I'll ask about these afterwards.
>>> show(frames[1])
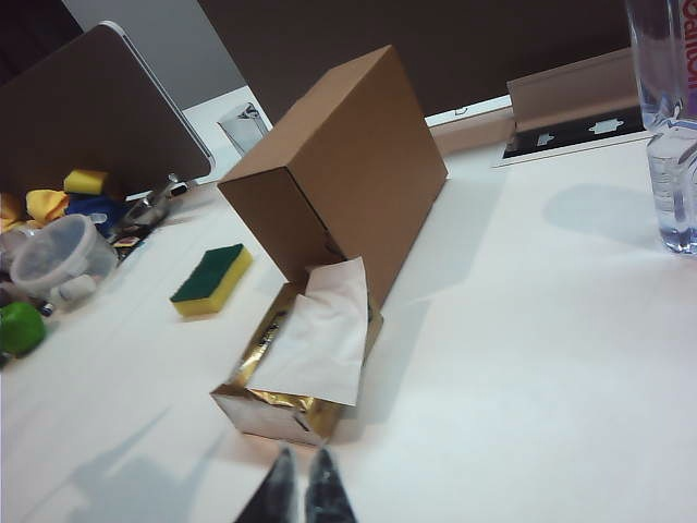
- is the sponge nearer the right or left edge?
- Left.
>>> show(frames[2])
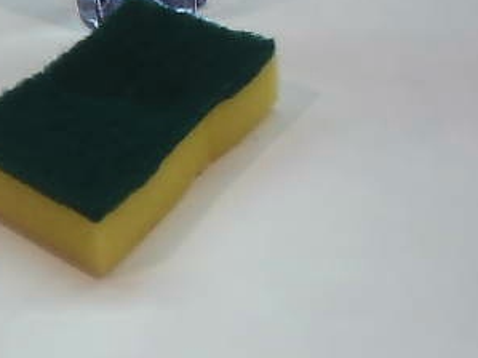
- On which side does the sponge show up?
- Left.
